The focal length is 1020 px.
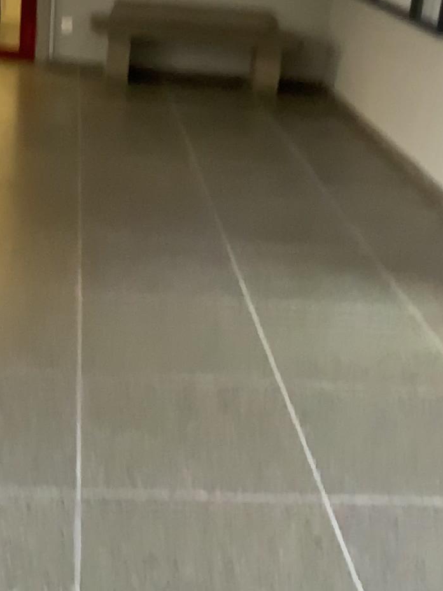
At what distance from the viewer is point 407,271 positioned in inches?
176

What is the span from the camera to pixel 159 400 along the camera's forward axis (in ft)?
10.6

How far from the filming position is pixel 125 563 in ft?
8.25

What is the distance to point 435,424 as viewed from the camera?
3292mm

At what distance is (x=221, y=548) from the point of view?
260 cm

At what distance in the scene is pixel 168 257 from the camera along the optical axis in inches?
170

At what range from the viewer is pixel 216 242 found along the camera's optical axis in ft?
14.9

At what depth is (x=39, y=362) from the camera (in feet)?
11.1

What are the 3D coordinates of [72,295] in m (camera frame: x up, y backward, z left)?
(0.00, -3.87, 0.56)

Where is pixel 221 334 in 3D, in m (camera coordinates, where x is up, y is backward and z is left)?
(-0.14, -3.72, 0.00)

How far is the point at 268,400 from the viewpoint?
130 inches
